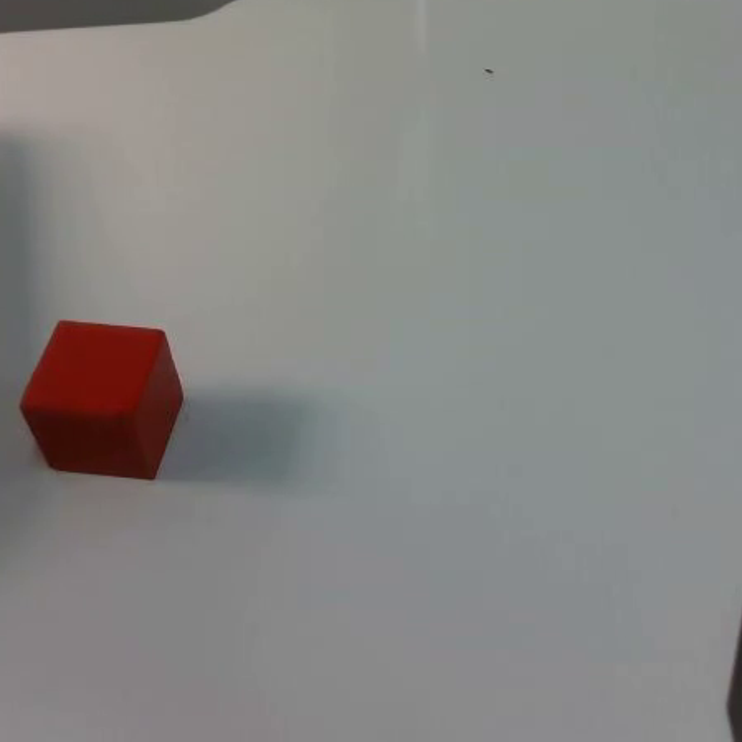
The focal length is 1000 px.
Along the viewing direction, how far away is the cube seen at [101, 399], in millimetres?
Approximately 420 mm.
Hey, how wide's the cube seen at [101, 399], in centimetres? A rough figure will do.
About 7 cm, judging by the image.
